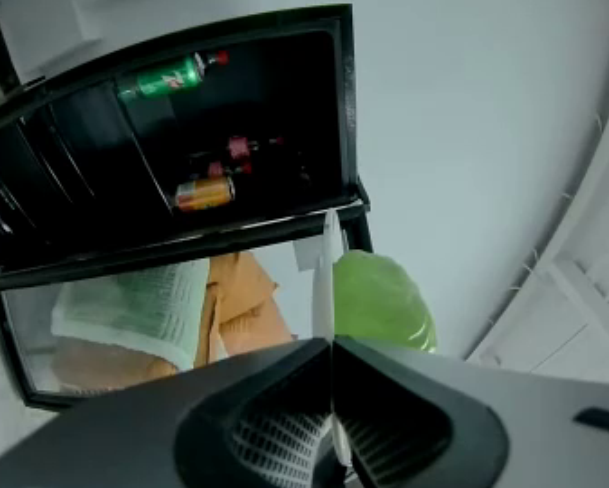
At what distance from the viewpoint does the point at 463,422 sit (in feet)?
0.16

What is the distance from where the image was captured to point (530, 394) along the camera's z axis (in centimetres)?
5.1

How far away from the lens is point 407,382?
6.9cm

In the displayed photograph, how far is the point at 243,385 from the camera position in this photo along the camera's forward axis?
0.232 ft

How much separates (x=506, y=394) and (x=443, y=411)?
0.68 inches

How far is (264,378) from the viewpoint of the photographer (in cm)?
7.6

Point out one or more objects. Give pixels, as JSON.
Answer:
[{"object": "plate", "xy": [326, 273]}, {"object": "cabbage", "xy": [384, 300]}]

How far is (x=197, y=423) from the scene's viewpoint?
54 mm

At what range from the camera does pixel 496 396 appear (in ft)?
0.18

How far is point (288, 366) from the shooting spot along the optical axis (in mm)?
85

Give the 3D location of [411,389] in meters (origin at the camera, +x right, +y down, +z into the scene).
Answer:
(0.027, 0.039, 0.066)

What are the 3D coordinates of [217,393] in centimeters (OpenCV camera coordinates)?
(-2.2, 3.8, 6.5)
